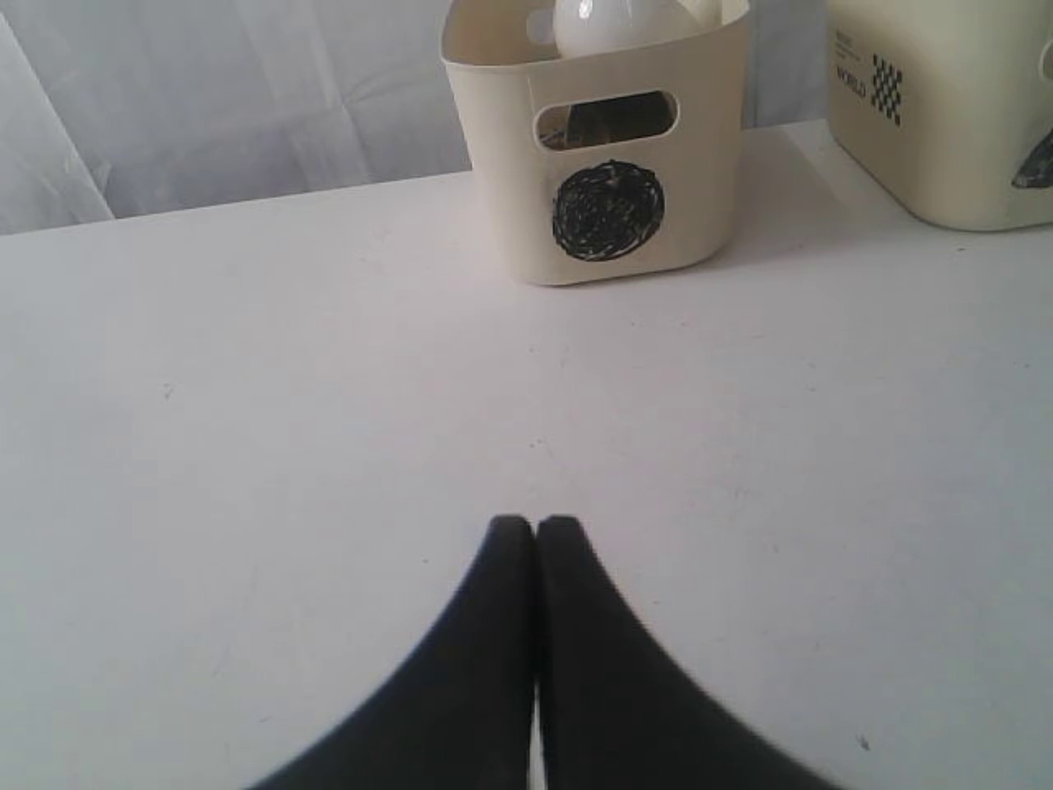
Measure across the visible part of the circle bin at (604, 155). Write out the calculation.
Actual span ≈ 15.9 cm
Edges: (468, 142), (741, 142)
Span in the image = 741 - 468 = 273 px
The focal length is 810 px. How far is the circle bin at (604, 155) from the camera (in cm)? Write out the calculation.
Distance = focal length × actual span / span in the image = 810 × 15.9 / 273 = 47.2 cm
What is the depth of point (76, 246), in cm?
69.9
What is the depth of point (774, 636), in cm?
28.8
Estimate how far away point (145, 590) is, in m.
0.352
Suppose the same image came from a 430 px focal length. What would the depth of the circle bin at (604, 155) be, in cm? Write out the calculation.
Distance = focal length × actual span / span in the image = 430 × 15.9 / 273 = 25.0 cm
